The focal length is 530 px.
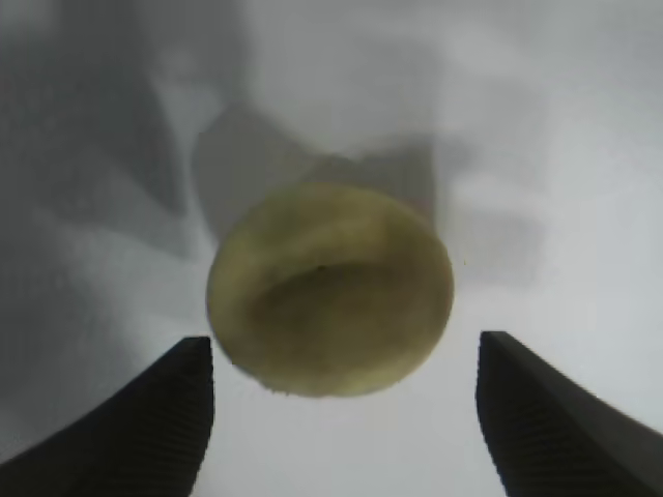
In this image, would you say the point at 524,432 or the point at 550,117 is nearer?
the point at 524,432

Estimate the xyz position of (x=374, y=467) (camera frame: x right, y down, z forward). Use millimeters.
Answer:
(13, 74, 171)

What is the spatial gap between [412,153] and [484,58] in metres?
0.03

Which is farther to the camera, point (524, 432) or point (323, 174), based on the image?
point (323, 174)

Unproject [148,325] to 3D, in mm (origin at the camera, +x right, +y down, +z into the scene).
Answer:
(-56, 27, 161)

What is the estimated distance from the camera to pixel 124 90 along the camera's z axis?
0.14 metres

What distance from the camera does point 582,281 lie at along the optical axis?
148 mm

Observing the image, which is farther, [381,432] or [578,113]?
[381,432]

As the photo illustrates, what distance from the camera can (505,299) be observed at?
0.496 feet

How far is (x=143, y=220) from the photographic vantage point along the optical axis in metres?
0.15

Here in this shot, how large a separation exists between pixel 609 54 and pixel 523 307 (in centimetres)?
6.9

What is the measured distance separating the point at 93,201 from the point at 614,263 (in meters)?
0.15

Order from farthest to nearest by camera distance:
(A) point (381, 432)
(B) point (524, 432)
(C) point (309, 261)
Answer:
(A) point (381, 432)
(C) point (309, 261)
(B) point (524, 432)

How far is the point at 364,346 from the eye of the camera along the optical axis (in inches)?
5.13

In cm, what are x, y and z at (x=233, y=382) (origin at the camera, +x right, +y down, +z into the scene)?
(-3.2, 4.6, 16.7)

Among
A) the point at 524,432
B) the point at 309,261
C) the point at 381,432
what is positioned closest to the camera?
the point at 524,432

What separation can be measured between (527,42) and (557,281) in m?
0.06

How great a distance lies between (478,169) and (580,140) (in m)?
0.03

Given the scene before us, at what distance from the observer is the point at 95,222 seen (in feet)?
0.51

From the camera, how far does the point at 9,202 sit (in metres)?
0.16

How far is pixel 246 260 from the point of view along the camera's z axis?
0.423 ft

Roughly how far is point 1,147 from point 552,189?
153 millimetres

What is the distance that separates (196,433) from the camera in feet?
0.37
